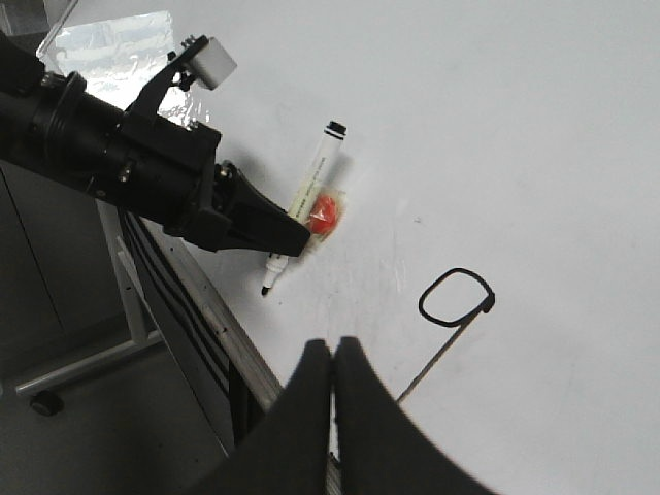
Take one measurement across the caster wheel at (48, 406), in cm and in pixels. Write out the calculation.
Physical size ≈ 6.3 cm
Edges: (37, 394), (55, 413)
Size in pixels = √((55 − 37)² + (413 − 394)²) = 26 px
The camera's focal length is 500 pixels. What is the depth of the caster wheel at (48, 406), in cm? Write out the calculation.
Depth = focal length × physical size / size in pixels = 500 × 6.3 / 26 = 121.2 cm
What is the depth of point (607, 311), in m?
0.26
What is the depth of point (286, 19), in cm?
47.0
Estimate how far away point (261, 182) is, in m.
0.43
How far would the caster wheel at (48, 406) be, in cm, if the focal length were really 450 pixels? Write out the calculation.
Depth = focal length × physical size / size in pixels = 450 × 6.3 / 26 = 109.0 cm
